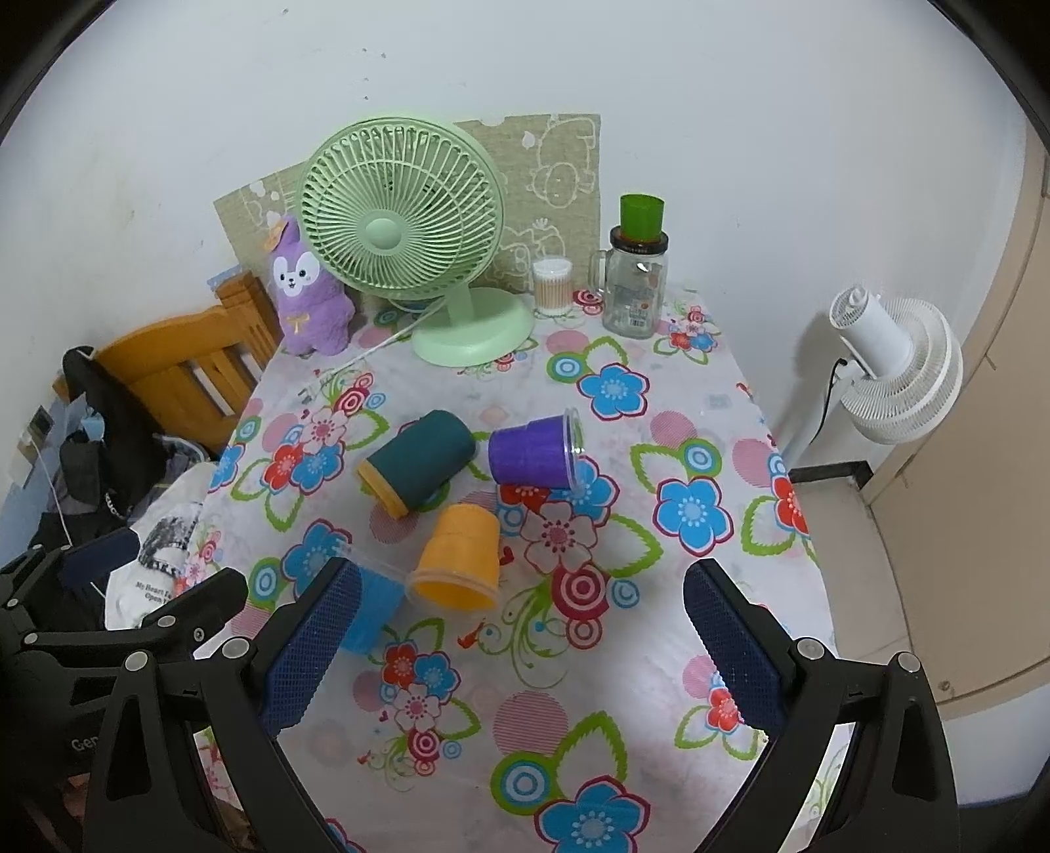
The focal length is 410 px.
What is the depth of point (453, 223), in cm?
32.3
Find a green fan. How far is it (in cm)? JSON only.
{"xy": [399, 199], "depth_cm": 29.5}
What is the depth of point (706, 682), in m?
0.262
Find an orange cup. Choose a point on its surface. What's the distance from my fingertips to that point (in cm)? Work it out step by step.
Where the fingertips would meet: at (524, 560), depth ≈ 12.9 cm
Orange cup: at (457, 573), depth ≈ 26.8 cm
Ahead = object depth - fingertip depth = 26.8 - 12.9 = 13.9 cm
Right of the fingertips ≈ -4.5 cm
Down from the fingertips ≈ 4.9 cm
Total distance = √(ahead² + right² + down²) = √(13.9² + (-4.5)² + 4.9²) = 15.4 cm
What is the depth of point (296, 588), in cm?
34.2
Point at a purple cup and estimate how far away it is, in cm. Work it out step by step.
Position in the image: (541, 451)
Opposite edges: (532, 486), (539, 419)
Span in the image = √((539 - 532)² + (486 - 419)²) = 67 px
Actual span ≈ 5.9 cm
Depth = focal length × actual span / span in the image = 410 × 5.9 / 67 = 36.1 cm
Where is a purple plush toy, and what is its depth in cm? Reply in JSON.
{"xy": [315, 309], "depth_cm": 50.7}
